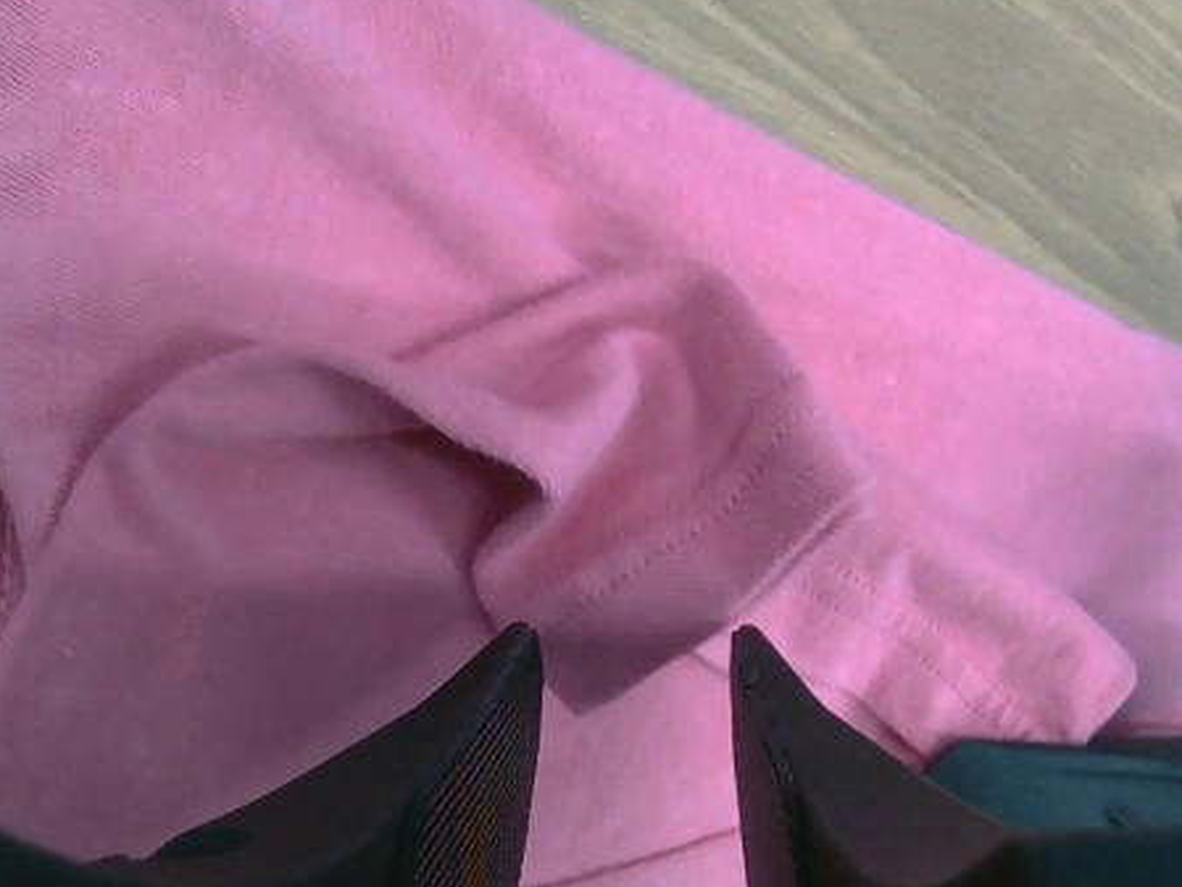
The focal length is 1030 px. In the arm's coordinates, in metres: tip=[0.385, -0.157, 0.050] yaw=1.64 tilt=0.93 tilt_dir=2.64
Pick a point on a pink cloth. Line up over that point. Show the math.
Pink cloth: at (306, 325)
Where the gripper would land: (592, 639)
Error right in the picture ~ -0.034 m
Error up in the picture ~ 0.047 m
Picture right, in the arm's axes = (cos(yaw), sin(yaw)) = (cos(1.64), sin(1.64)) = (-0.069, 0.998)
Picture up, in the arm's axes = (-sin(yaw), cos(yaw)) = (-0.998, -0.069)
Move = error right * picture right + error up * picture up = -0.034 * (-0.069, 0.998) + 0.047 * (-0.998, -0.069) = (-0.045, -0.037) m
Goal = tip + move = (0.385, -0.157) + (-0.045, -0.037) = (0.340, -0.194) m
Length of the move = sqrt((-0.045)**2 + (-0.037)**2) = 0.058 m
Lined up before moving (within 0.02 m)? 0.058 >= 0.02, so no
